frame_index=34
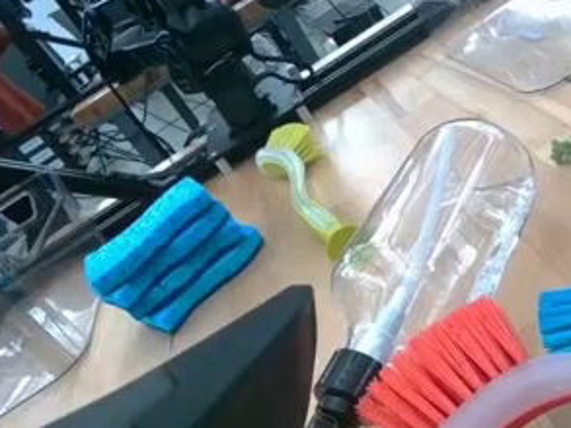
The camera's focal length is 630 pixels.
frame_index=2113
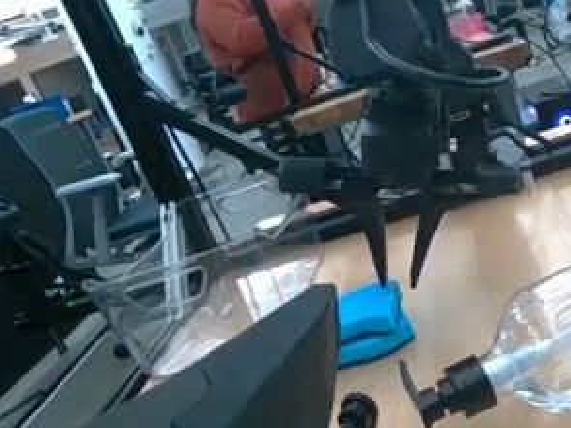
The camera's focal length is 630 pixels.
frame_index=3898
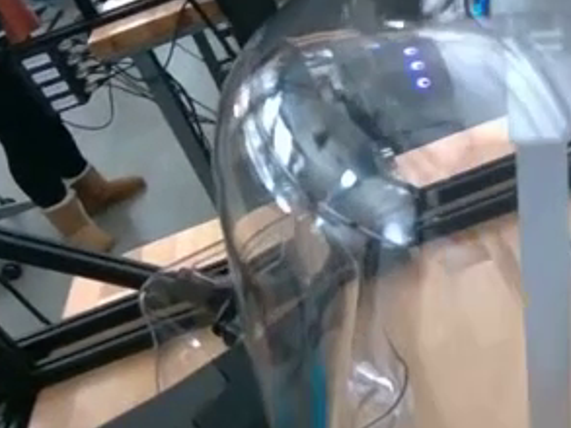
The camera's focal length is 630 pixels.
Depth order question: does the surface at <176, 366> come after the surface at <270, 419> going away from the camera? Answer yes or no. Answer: Yes.
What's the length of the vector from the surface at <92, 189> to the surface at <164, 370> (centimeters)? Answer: Approximately 238.6 cm.
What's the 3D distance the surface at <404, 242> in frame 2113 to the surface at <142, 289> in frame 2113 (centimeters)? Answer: Approximately 28.3 cm.
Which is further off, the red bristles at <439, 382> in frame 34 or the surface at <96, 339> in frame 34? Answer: The surface at <96, 339> in frame 34.
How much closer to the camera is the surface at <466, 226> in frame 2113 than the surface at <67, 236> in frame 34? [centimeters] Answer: 13.7 cm.
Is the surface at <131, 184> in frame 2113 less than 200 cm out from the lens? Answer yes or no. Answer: No.
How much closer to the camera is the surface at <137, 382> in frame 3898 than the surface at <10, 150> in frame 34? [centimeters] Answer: 177.3 cm.
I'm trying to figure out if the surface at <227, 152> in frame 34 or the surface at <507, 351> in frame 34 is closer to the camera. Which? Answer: The surface at <507, 351> in frame 34.
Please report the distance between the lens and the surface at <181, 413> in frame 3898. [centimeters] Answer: Approximately 6.6 cm.
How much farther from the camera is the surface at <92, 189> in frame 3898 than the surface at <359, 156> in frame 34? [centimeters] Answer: 235.0 cm.
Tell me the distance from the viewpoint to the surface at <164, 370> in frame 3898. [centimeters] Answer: Approximately 65.8 cm.
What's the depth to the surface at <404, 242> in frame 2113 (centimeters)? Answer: Approximately 70.7 cm.
